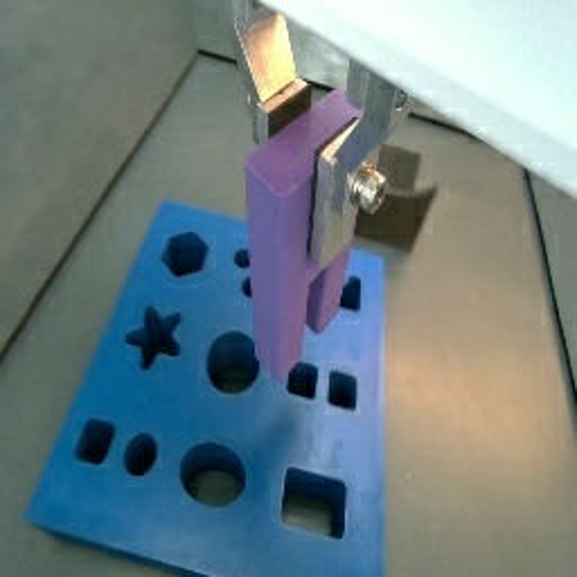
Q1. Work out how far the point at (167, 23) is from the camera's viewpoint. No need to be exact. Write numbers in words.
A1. five hundred fifteen millimetres

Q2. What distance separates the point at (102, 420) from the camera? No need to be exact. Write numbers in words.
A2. two hundred fifty millimetres

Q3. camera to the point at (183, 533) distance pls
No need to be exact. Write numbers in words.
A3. two hundred twenty-two millimetres

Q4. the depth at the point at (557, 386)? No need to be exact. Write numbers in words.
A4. three hundred fifty-five millimetres

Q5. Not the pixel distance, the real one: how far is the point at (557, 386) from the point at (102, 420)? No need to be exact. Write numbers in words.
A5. four hundred twenty-one millimetres

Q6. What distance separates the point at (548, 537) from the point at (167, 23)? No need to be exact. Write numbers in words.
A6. six hundred thirty-four millimetres

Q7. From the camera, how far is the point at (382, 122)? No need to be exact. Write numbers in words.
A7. one hundred five millimetres

